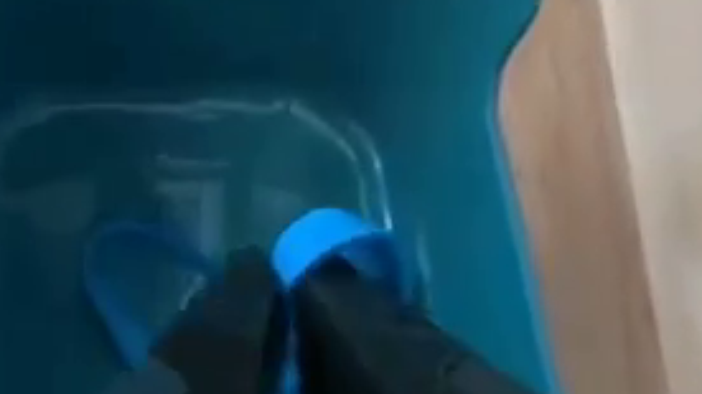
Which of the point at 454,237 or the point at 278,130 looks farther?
the point at 278,130

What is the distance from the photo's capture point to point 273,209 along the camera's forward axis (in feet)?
0.75

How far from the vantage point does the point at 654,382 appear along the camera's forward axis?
24.1 centimetres

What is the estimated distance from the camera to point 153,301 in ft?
0.69

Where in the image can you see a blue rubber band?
(324, 240)

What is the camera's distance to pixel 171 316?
210 mm

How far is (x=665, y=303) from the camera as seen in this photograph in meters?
0.25

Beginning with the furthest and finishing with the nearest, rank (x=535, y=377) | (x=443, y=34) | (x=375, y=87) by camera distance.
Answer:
(x=375, y=87) > (x=443, y=34) > (x=535, y=377)

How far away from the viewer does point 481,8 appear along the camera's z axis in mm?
195

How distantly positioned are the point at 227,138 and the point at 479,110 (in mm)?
71

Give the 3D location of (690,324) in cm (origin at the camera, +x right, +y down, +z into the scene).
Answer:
(9.3, 3.5, 25.2)

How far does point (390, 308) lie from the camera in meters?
0.09

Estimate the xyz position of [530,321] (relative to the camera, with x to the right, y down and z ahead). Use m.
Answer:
(0.037, 0.026, 0.184)

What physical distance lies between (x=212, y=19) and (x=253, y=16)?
11mm

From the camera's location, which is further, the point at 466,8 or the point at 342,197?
the point at 342,197

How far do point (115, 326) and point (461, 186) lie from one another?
9.5 centimetres

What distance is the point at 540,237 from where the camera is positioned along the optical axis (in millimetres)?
250

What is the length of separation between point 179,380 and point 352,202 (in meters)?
0.17
